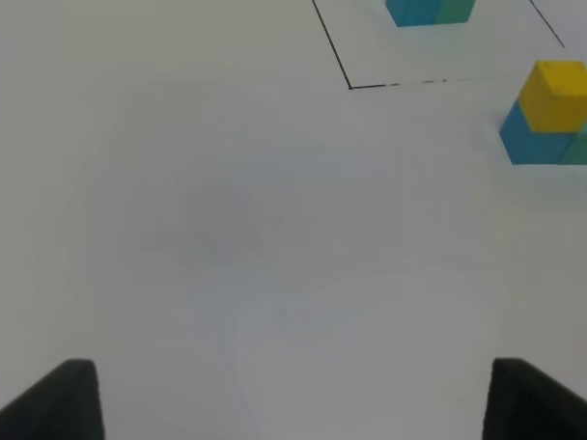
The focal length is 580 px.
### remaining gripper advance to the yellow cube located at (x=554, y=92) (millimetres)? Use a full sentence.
The fingertips would draw level with the yellow cube located at (x=554, y=92) after a forward move of 348mm.

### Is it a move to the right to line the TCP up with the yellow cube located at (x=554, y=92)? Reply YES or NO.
YES.

